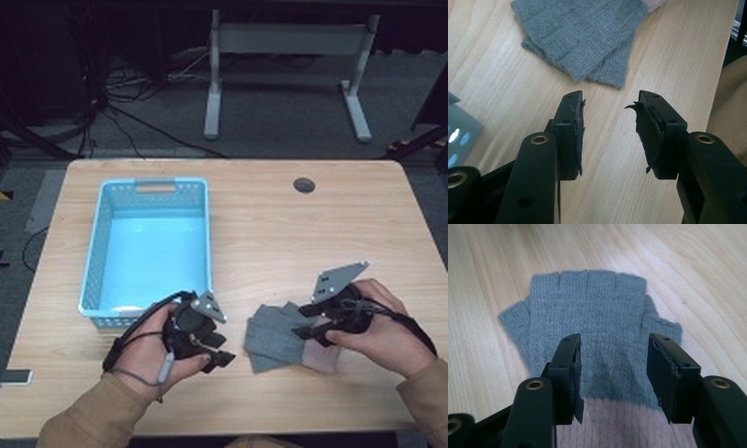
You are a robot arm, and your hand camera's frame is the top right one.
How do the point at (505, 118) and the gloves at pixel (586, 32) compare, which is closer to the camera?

The point at (505, 118)

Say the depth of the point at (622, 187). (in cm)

16.4 cm

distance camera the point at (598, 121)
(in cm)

17.3 cm

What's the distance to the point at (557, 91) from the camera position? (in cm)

17.3 cm

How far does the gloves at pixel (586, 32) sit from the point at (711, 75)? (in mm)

134 mm

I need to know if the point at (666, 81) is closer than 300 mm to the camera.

Yes

